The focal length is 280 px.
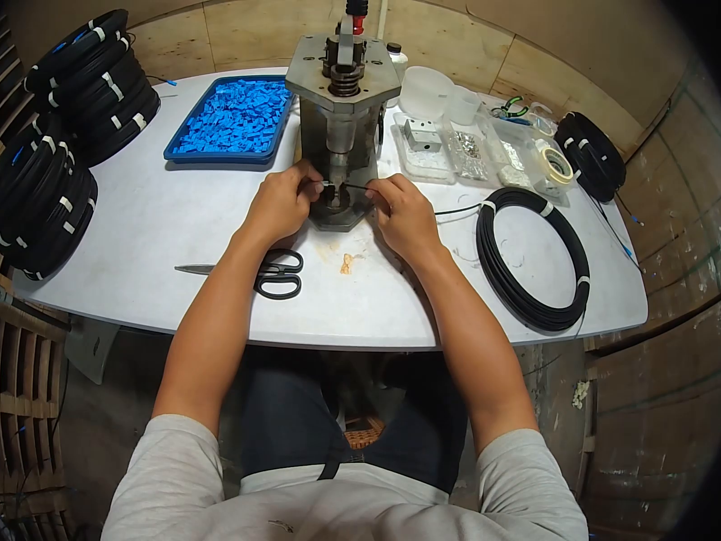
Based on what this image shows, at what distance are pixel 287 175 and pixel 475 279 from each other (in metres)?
0.333

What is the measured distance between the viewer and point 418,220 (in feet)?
1.197

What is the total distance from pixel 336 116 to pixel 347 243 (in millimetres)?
205

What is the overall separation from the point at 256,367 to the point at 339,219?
0.962ft

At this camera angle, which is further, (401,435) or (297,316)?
(401,435)

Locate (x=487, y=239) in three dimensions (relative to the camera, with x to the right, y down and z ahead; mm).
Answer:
(215, -52, 433)

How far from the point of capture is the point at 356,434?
565mm

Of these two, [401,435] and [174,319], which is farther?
[401,435]

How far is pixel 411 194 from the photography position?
1.174ft

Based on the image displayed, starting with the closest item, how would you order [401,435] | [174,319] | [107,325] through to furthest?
[174,319] < [401,435] < [107,325]

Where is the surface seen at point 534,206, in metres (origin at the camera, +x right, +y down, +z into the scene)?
(0.386, -0.139, 0.512)

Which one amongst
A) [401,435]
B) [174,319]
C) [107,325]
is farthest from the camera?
[107,325]

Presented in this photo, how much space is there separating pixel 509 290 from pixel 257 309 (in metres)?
0.387

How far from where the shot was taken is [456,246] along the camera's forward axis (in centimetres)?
45.7

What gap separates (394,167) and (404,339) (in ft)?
1.063

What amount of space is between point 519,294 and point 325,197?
35.3cm

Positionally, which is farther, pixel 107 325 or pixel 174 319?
pixel 107 325

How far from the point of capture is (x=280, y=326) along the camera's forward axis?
35.6 centimetres

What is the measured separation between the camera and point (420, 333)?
1.254 ft

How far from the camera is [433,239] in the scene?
14.88 inches

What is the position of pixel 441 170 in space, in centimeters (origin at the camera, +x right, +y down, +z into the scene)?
(16.6, -20.0, 52.0)

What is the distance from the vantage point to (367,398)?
0.988 metres

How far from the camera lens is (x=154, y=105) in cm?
47.8
